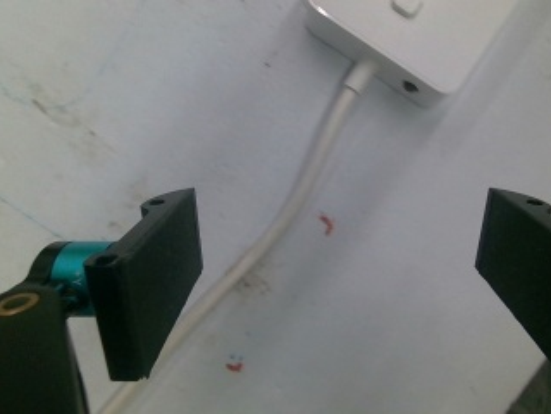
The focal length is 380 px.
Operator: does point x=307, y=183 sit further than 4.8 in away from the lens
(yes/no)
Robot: Yes
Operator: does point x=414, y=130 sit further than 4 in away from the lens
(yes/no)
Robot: Yes
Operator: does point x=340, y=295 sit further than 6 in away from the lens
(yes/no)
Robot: Yes
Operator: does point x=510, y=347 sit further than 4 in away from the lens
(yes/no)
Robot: Yes
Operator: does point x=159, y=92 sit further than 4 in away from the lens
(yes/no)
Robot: Yes
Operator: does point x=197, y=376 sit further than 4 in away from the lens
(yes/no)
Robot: Yes
